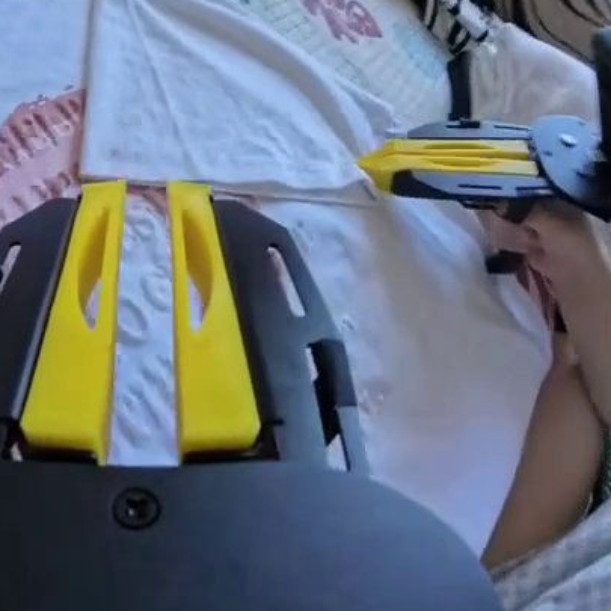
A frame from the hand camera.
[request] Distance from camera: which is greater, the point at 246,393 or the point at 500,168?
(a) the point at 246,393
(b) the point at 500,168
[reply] b
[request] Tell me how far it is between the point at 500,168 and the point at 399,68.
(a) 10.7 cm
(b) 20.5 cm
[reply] b
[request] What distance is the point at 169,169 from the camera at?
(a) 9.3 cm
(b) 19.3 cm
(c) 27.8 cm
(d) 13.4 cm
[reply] b
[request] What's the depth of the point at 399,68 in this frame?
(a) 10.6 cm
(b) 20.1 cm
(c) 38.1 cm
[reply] c
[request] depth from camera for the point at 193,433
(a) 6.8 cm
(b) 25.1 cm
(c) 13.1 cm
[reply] a
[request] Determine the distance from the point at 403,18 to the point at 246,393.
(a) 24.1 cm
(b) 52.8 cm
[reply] b
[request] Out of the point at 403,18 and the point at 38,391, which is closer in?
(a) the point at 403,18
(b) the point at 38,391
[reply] b
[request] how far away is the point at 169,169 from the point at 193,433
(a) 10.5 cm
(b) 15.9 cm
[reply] b
